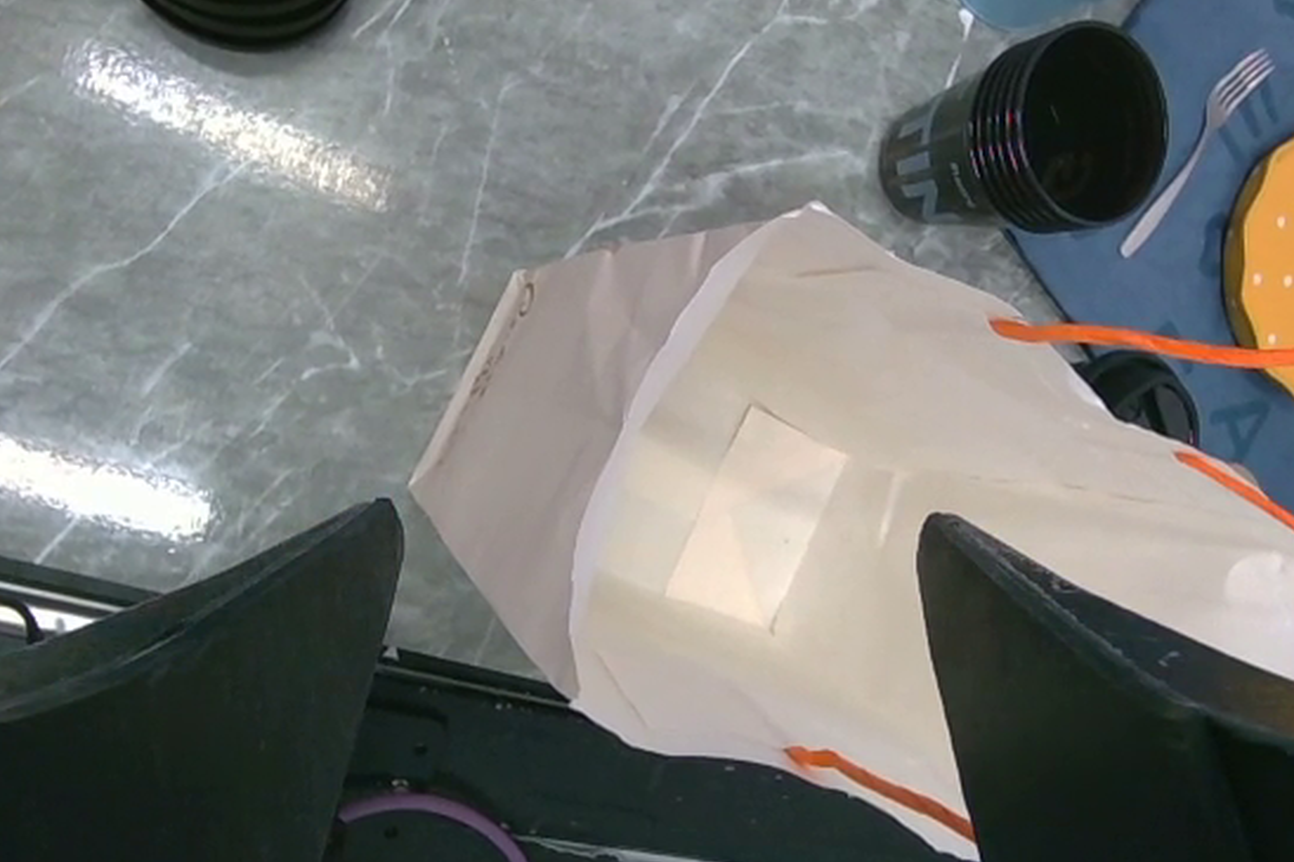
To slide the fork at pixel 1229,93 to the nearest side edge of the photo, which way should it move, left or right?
Right.
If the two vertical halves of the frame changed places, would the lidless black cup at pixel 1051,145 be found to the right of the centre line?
No.
